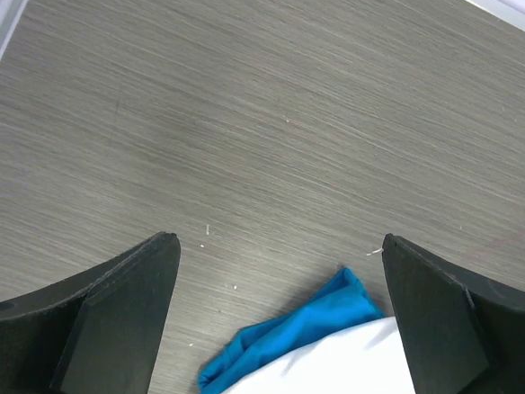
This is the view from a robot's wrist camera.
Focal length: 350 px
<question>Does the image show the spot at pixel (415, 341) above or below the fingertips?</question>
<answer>below</answer>
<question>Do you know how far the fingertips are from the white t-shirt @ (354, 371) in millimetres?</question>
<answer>233</answer>
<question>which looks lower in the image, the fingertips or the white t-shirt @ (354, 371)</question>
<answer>the white t-shirt @ (354, 371)</answer>
